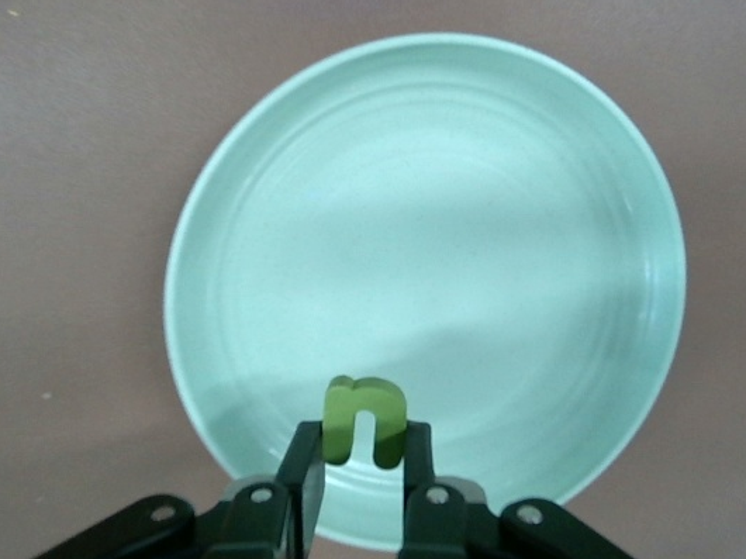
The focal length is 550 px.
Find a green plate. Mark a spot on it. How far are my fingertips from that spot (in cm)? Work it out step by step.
Where the fingertips would meet: at (366, 456), depth ~ 16.4 cm
Green plate: at (437, 217), depth ~ 21.5 cm
Forward = object depth - fingertip depth = 21.5 - 16.4 = 5.1 cm
Right of the fingertips ~ 2.5 cm
Down from the fingertips ~ -7.6 cm
Total distance = sqrt(forward**2 + right**2 + down**2) = sqrt(5.1**2 + 2.5**2 + (-7.6)**2) = 9.5 cm
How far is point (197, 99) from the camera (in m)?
0.199
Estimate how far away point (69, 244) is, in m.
0.201
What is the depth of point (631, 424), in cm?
22.7
